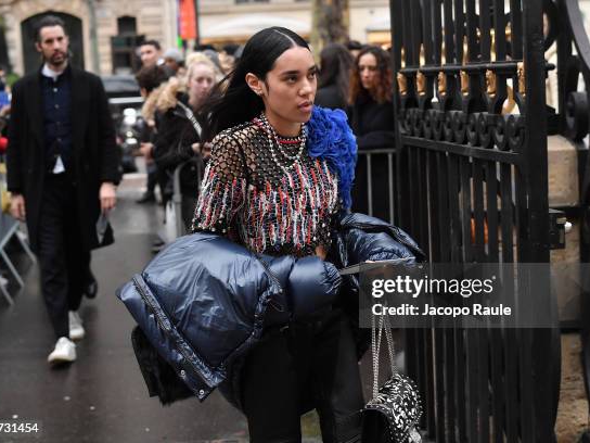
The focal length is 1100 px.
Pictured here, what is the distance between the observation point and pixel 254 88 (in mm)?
3753

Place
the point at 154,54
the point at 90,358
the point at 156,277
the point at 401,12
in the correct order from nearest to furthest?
the point at 156,277, the point at 401,12, the point at 90,358, the point at 154,54

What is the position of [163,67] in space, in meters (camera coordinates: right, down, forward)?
(-1.25, -1.46, 10.49)

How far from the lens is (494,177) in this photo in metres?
3.69

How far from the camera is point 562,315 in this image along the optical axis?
4.56 meters

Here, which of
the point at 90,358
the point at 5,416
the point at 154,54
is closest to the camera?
the point at 5,416

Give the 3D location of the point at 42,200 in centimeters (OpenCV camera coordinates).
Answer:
(-164, -14, 717)

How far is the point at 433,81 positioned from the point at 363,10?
4115 centimetres

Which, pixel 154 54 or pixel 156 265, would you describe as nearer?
pixel 156 265

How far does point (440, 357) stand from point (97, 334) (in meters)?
3.91

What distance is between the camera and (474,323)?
3.88m

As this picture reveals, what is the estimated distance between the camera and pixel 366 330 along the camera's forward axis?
12.9 feet

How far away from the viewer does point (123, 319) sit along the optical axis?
8.22m

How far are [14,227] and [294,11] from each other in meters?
35.5

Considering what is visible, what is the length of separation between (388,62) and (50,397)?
3.20m

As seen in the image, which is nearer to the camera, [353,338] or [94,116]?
[353,338]

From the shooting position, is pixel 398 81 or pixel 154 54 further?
pixel 154 54

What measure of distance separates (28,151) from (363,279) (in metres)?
4.04

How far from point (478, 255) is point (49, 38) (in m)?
4.10

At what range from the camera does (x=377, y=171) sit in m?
6.73

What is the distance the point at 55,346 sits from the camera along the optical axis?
721 centimetres

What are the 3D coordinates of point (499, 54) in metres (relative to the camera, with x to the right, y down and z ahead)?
(0.66, -0.53, 3.53)

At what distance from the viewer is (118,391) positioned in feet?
20.6
